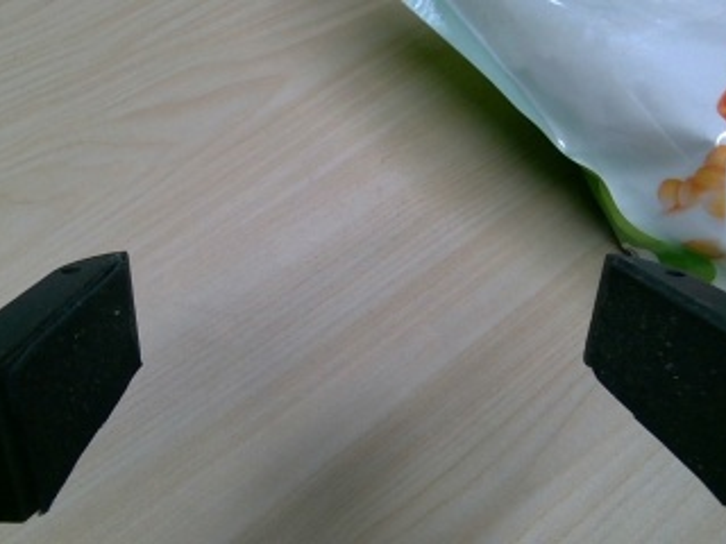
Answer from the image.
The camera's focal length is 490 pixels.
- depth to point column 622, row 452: 14.8 centimetres.
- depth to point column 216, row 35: 21.5 centimetres.
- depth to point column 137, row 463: 13.5 centimetres.
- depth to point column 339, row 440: 14.3 centimetres.
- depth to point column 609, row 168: 16.1 centimetres.
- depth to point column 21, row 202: 16.9 centimetres.
